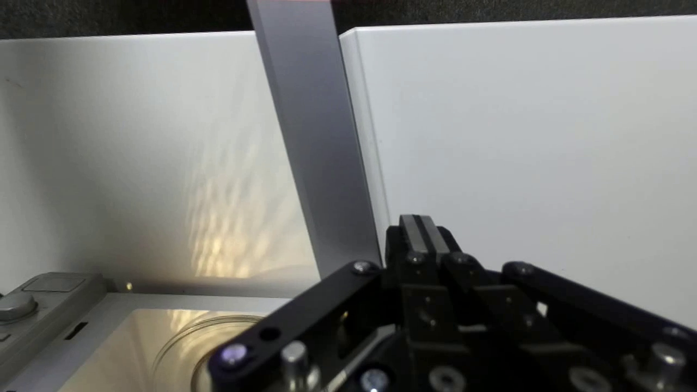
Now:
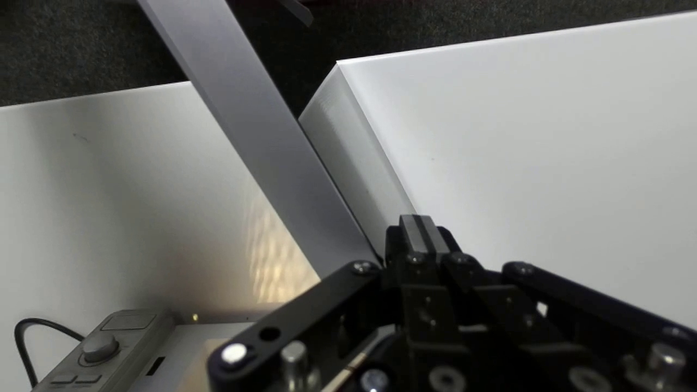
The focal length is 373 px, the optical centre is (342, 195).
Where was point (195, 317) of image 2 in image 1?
[129, 286]
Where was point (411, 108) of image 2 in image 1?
[362, 87]
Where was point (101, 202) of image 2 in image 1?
[33, 156]
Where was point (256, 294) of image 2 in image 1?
[194, 267]
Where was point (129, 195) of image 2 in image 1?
[64, 150]
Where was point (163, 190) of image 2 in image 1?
[101, 149]
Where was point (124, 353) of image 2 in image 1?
[42, 314]
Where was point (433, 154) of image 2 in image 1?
[381, 137]
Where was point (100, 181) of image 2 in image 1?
[34, 133]
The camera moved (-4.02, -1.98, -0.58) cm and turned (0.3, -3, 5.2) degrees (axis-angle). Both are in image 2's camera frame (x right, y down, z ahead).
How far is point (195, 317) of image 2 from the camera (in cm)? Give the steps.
Same point in image 1: (129, 286)
Lens distortion: small
Without the rotation = (129, 286) rotated by (-0.3, 3, -5.2) degrees = (163, 303)
Disparity in x = 163 − 195 = -32 px
Pixels from centre = 163 − 342 = -179 px
Depth = (focal length × move right − pixels from centre × move ahead) / disparity = (373 × (-4.02) − (-179) × (-0.58)) / (-32) = (-1499.46 − 103.82) / (-32) = -1603.28 / (-32) = 50.1 cm
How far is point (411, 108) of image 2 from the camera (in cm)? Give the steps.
Same point in image 1: (362, 87)
Lens distortion: small
Without the rotation = (362, 87) rotated by (-0.3, 3, -5.2) degrees = (372, 86)
Disparity in x = 372 − 411 = -39 px
Pixels from centre = 372 − 342 = 30 px
Depth = (focal length × move right − pixels from centre × move ahead) / disparity = (373 × (-4.02) − 30 × (-0.58)) / (-39) = (-1499.46 − (-17.4)) / (-39) = -1482.06 / (-39) = 38.0 cm
